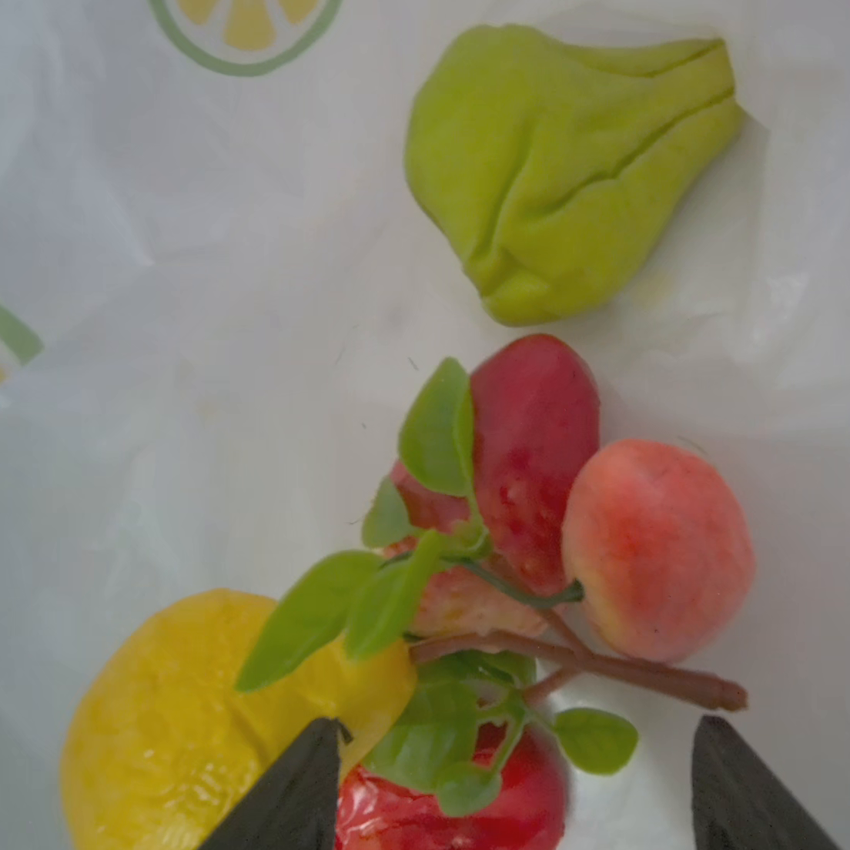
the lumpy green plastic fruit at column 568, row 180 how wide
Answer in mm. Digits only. 74
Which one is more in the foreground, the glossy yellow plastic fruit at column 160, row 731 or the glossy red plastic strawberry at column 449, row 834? glossy yellow plastic fruit
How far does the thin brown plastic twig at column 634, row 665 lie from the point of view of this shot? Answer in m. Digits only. 0.108
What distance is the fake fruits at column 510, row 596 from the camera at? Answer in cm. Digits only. 11.4
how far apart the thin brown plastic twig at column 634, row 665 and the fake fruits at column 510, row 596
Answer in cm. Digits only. 2.8
